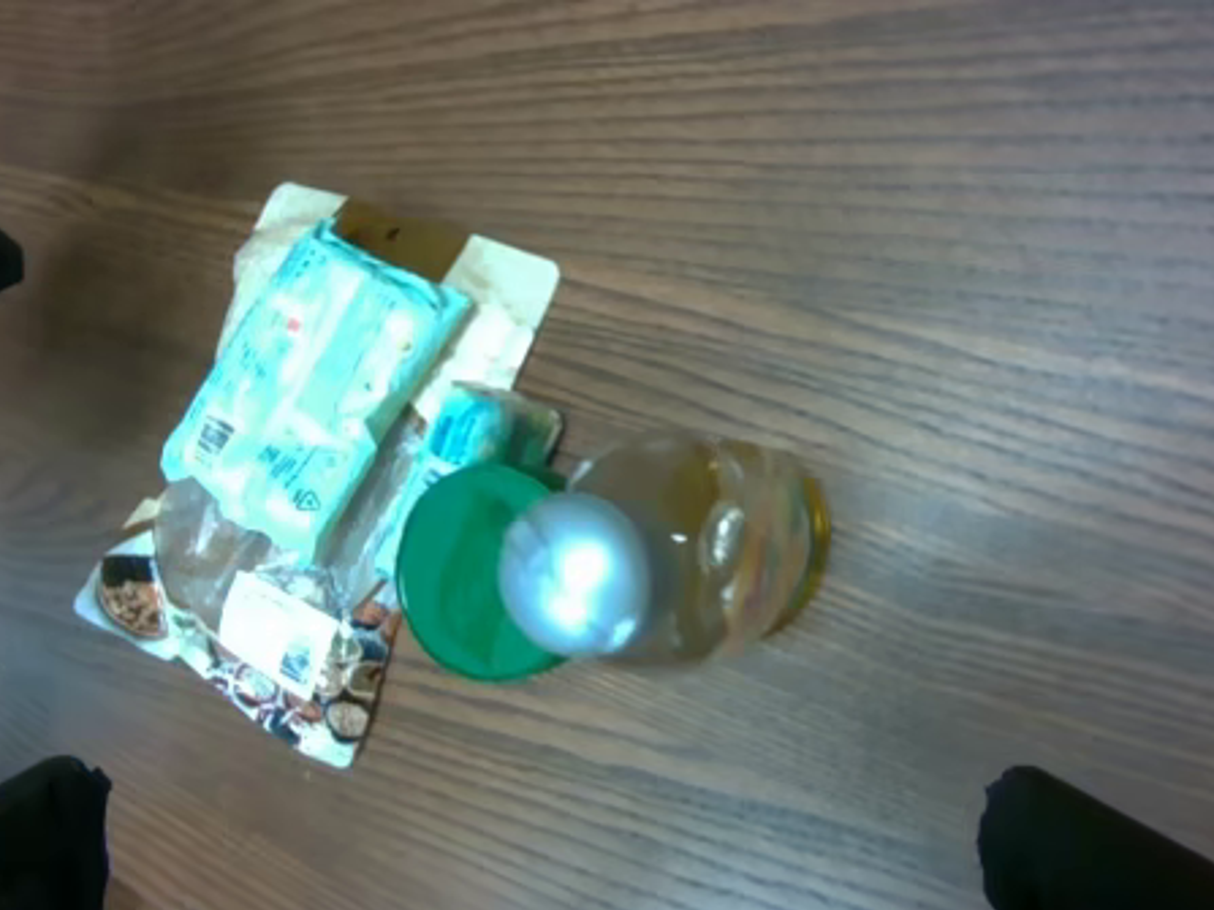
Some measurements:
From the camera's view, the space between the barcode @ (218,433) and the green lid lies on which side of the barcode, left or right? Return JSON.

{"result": "right"}

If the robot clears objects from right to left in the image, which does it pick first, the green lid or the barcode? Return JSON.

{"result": "the green lid"}

